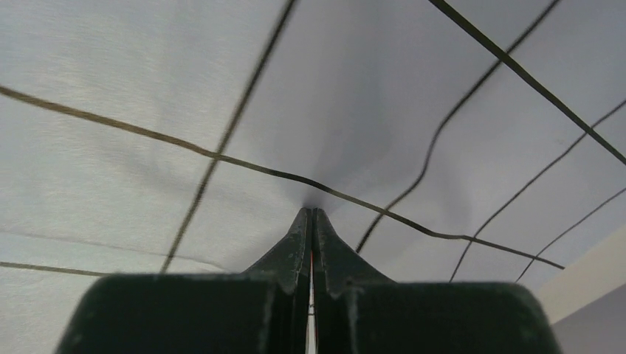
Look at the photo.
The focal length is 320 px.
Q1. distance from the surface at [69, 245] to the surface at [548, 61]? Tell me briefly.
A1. Best guess: 23.6 cm.

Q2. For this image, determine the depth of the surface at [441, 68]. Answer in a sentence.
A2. The depth is 13.3 cm.

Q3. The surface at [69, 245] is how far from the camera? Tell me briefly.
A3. Looks like 14.5 cm.

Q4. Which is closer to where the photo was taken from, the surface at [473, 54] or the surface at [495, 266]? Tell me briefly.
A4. Closer: the surface at [473, 54]

